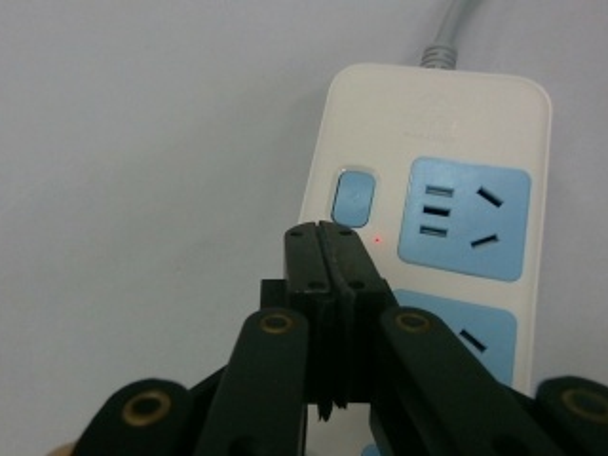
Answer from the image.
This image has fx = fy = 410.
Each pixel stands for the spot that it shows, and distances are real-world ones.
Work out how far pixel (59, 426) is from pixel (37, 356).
2.9 cm
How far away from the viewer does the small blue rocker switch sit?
13.0 cm
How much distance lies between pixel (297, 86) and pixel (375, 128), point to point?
5.8 cm
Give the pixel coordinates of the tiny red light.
(379, 238)
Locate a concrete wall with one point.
The camera can't see the concrete wall from here.
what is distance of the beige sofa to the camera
No beige sofa in view, so I can't say.
